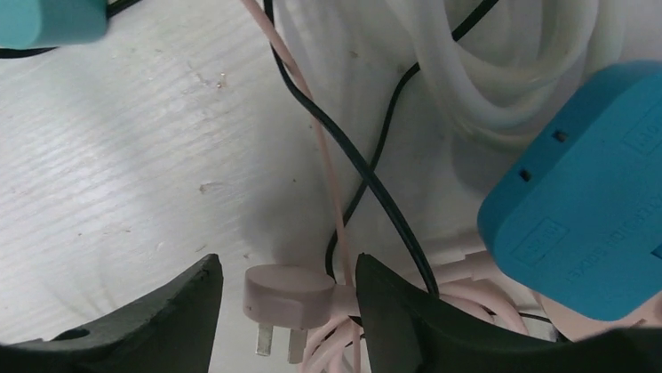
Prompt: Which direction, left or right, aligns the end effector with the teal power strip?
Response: left

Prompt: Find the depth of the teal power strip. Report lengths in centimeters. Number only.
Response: 10.3

